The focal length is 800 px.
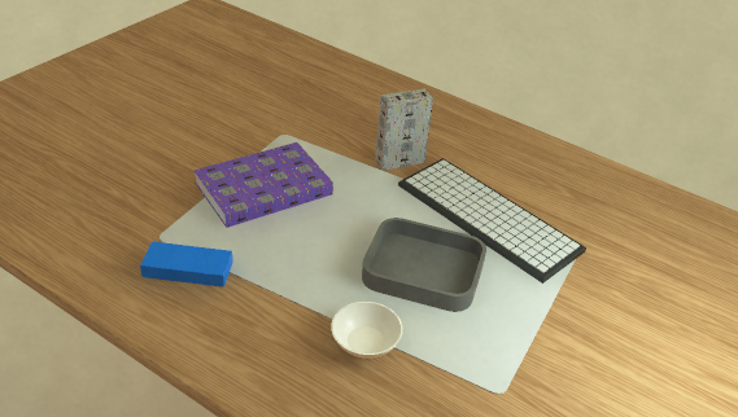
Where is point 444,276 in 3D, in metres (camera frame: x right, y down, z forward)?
(0.131, 0.118, 1.381)

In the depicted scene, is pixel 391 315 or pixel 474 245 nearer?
pixel 391 315

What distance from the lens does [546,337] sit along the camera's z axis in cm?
129.3

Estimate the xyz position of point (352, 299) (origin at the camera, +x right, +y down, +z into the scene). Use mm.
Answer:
(-28, 152, 1328)

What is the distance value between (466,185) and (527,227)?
0.16 meters

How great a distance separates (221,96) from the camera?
70.81 inches

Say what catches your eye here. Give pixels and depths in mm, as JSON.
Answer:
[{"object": "box", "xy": [404, 128], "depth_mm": 1572}, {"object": "tray", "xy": [424, 264], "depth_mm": 1401}, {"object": "keyboard", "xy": [493, 219], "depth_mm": 1494}, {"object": "book", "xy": [262, 184], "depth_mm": 1507}]

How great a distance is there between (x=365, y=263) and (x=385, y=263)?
63 millimetres

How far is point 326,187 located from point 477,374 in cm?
49.2

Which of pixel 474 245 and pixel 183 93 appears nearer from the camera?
pixel 474 245

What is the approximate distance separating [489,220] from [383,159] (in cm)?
25.8

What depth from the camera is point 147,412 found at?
2.08m

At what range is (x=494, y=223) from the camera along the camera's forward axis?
1484mm

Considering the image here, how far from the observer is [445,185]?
5.122ft

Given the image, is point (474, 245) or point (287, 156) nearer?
point (474, 245)

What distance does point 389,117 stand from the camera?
5.054 feet

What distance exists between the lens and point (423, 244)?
1444mm

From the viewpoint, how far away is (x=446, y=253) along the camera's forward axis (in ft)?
4.69
